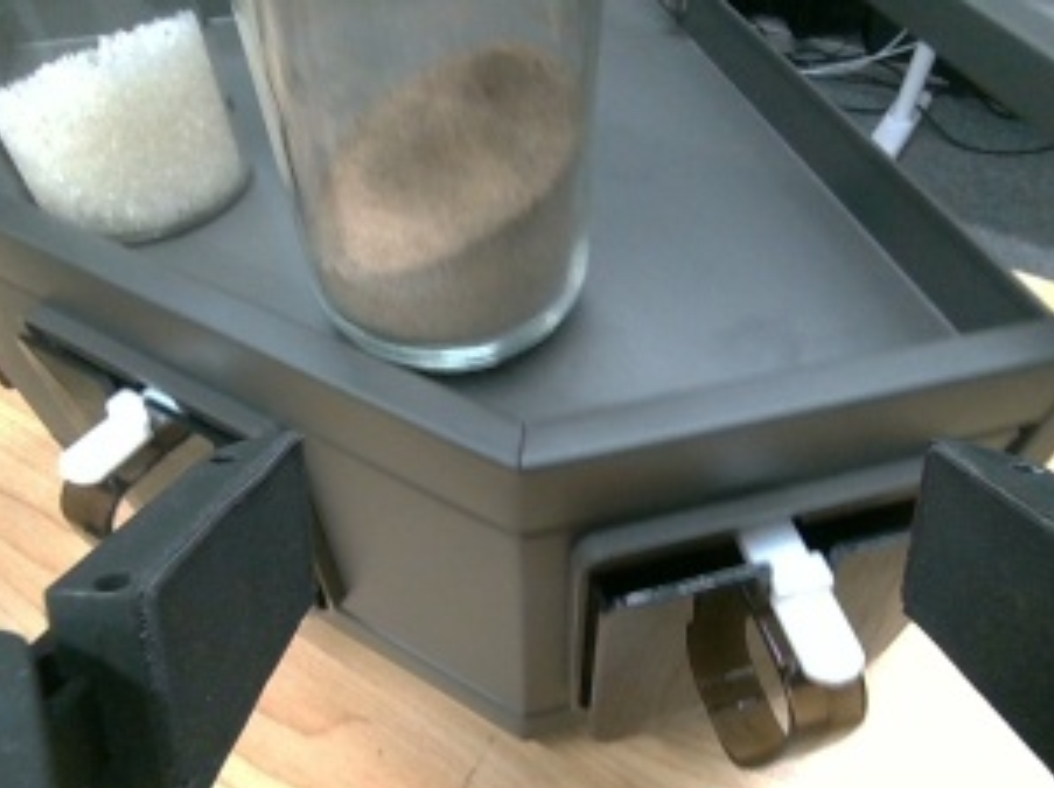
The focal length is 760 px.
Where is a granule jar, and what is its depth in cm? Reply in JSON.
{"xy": [425, 96], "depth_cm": 13.0}
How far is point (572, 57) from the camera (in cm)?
13.8
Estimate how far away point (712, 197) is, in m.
0.226
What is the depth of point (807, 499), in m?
0.130
